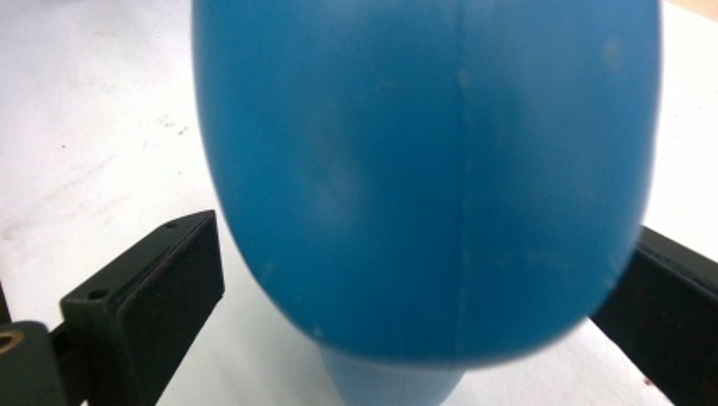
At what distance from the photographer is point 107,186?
227 millimetres

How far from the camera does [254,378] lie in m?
0.17

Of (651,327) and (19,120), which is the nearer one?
(651,327)

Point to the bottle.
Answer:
(424,170)

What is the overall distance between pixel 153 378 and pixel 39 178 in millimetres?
239

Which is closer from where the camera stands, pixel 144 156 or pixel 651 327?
pixel 651 327

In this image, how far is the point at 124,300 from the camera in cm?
6.0

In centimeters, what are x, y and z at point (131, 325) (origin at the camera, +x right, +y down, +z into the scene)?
(-3.8, 2.1, 6.1)

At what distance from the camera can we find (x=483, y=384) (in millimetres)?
161

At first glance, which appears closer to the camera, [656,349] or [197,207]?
[656,349]

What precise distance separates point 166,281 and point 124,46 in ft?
1.05

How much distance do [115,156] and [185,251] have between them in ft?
0.68

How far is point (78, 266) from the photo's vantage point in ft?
0.65

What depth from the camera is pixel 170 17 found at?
1.075 feet

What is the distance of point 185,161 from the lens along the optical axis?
23.5 cm

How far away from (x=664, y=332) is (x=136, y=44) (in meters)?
0.38

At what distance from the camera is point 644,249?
73 millimetres

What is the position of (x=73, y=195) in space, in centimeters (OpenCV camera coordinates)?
(-17.5, -0.4, 22.5)
